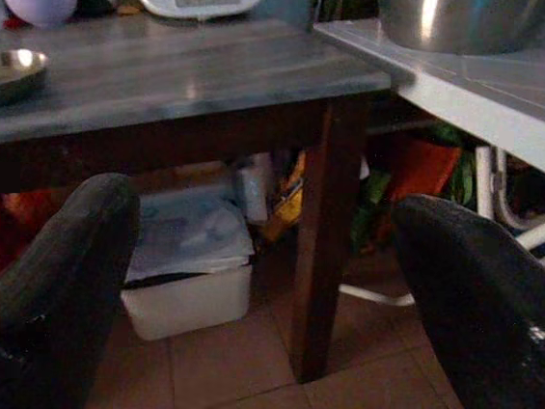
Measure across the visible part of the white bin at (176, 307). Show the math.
True size ≈ 28.7 cm
Edges: (129, 317), (249, 293)
Apparent size = √((249 − 129)² + (317 − 293)²) = 122 px
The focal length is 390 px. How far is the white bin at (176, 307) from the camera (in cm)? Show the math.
Depth = focal length × true size ÷ apparent size = 390 × 28.7 ÷ 122 = 91.7 cm
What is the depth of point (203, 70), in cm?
49.7
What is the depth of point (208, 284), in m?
0.885
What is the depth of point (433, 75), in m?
0.468
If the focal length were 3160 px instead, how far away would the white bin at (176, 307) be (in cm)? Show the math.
Depth = focal length × true size ÷ apparent size = 3160 × 28.7 ÷ 122 = 743.4 cm
